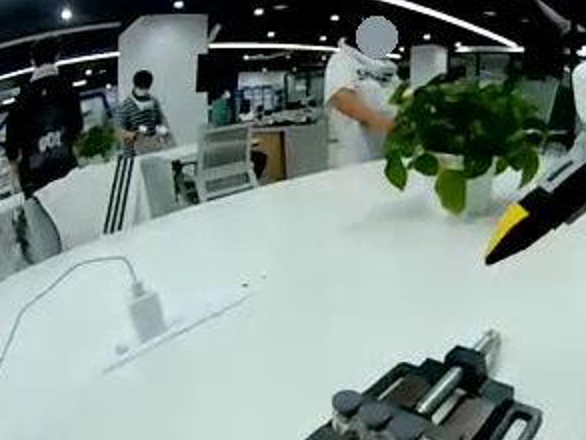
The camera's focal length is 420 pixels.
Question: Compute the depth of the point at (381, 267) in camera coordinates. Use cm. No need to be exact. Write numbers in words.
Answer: sixty centimetres

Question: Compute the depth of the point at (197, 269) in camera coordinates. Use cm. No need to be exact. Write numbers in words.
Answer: sixty-nine centimetres

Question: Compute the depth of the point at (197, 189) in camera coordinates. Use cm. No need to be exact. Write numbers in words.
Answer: three hundred fifty-one centimetres

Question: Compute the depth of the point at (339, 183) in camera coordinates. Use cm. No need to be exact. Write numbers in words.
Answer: one hundred thirty centimetres

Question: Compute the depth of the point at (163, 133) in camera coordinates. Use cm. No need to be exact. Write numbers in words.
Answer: four hundred fifty-four centimetres

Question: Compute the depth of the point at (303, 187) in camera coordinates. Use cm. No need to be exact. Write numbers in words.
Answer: one hundred twenty-seven centimetres

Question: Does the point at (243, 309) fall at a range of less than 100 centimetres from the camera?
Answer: yes

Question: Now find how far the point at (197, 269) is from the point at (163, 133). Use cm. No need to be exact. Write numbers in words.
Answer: four hundred twenty-two centimetres

